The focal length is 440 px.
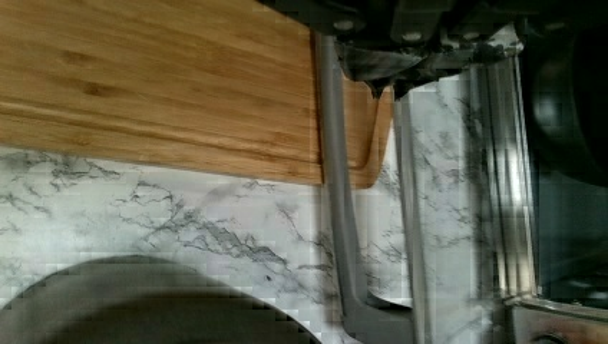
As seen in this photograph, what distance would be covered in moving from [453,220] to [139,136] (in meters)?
0.289

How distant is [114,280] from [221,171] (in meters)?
0.102

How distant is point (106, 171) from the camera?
26.4cm

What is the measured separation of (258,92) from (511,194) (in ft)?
0.824

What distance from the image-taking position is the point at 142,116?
0.260m

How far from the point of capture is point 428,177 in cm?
40.4

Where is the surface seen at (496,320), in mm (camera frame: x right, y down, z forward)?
(179, 147, 427)

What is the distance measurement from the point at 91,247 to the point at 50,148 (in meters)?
0.061

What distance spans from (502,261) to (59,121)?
37.4 centimetres

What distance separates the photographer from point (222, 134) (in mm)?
285

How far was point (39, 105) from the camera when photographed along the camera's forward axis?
234 mm

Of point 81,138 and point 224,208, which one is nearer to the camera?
point 81,138

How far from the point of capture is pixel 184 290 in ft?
0.542

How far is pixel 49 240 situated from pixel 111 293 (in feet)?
0.343

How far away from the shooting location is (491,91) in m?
0.412

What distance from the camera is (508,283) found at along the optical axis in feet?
1.335

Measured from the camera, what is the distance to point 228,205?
302 mm

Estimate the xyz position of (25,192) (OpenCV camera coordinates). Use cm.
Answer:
(-15.6, 1.4, 24.2)

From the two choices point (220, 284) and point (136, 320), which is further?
point (220, 284)

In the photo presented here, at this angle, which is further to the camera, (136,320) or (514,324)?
(514,324)

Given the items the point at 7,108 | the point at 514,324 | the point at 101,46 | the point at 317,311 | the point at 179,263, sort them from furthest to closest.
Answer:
1. the point at 514,324
2. the point at 317,311
3. the point at 179,263
4. the point at 101,46
5. the point at 7,108

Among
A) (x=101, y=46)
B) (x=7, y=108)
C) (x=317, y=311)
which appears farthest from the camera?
(x=317, y=311)

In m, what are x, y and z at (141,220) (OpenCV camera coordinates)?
(-0.104, 0.032, 0.272)
